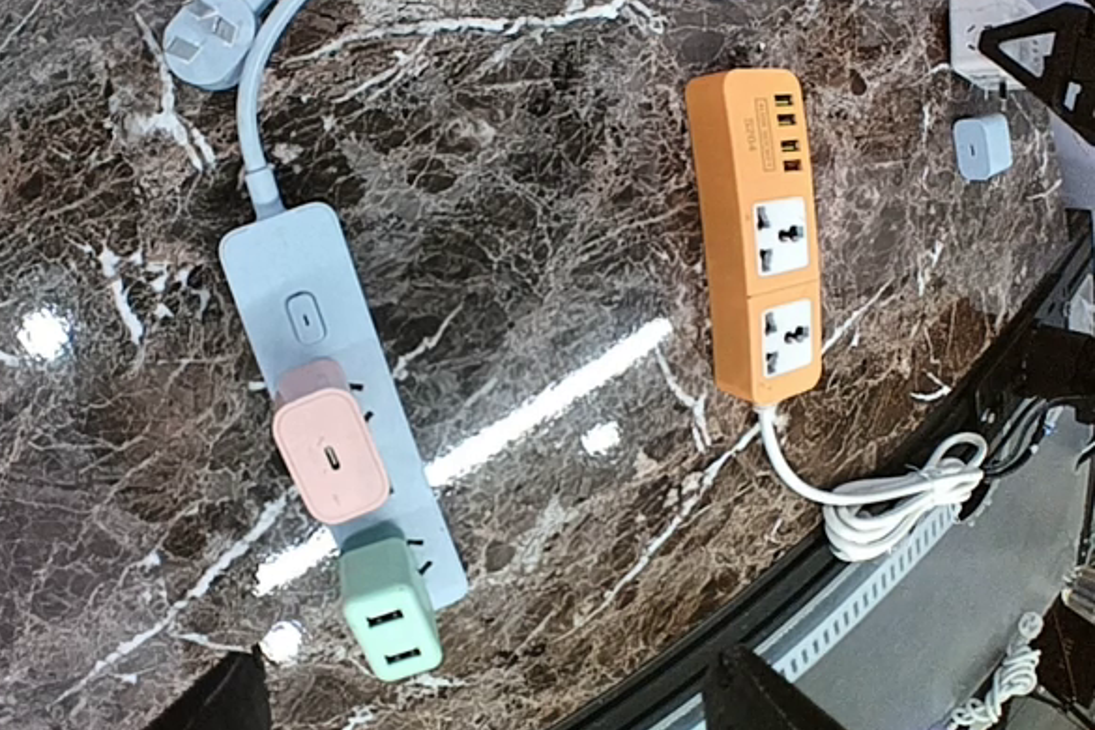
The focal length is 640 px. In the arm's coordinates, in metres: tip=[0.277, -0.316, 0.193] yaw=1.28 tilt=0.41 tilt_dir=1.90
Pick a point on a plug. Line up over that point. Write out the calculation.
Plug: at (319, 425)
Where the gripper would land: (374, 464)
Error right in the image ≈ -0.016 m
Error up in the image ≈ 0.014 m
Image right, in the arm's axes = (cos(yaw), sin(yaw)) = (cos(1.28), sin(1.28)) = (0.287, 0.958)
Image up, in the arm's axes = (-sin(yaw), cos(yaw)) = (-0.958, 0.287)
Move = error right · image right + error up · image up = -0.016 · (0.287, 0.958) + 0.014 · (-0.958, 0.287) = (-0.018, -0.011) m
New position = tip + move = (0.277, -0.316) + (-0.018, -0.011) = (0.259, -0.327) m
Length of the move = √((-0.018)² + (-0.011)²) = 0.021 m
Lined up before the move (within 0.02 m)? 0.021 ≥ 0.02, so no
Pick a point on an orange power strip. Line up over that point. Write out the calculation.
Orange power strip: at (747, 120)
Where the gripper would land: (374, 464)
Error right in the image ≈ 0.173 m
Error up in the image ≈ 0.120 m
Image right, in the arm's axes = (cos(yaw), sin(yaw)) = (cos(1.28), sin(1.28)) = (0.287, 0.958)
Image up, in the arm's axes = (-sin(yaw), cos(yaw)) = (-0.958, 0.287)
Move = error right · image right + error up · image up = 0.173 · (0.287, 0.958) + 0.120 · (-0.958, 0.287) = (-0.065, 0.200) m
New position = tip + move = (0.277, -0.316) + (-0.065, 0.200) = (0.212, -0.116) m
Length of the move = √((-0.065)² + 0.200²) = 0.210 m
Lined up before the move (within 0.02 m)? 0.210 ≥ 0.02, so no
